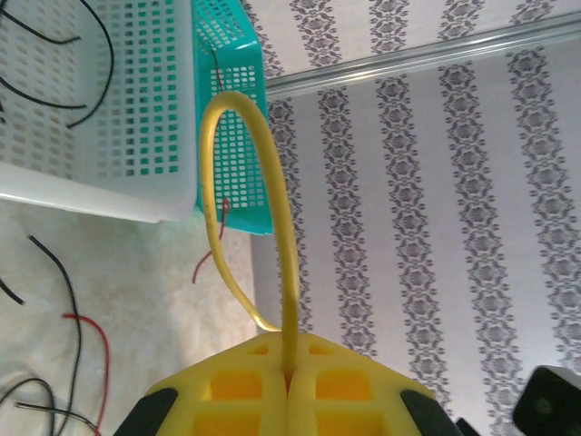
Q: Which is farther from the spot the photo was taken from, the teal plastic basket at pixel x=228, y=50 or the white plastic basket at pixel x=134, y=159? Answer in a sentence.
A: Between the white plastic basket at pixel x=134, y=159 and the teal plastic basket at pixel x=228, y=50, the one that lies farther from the camera is the teal plastic basket.
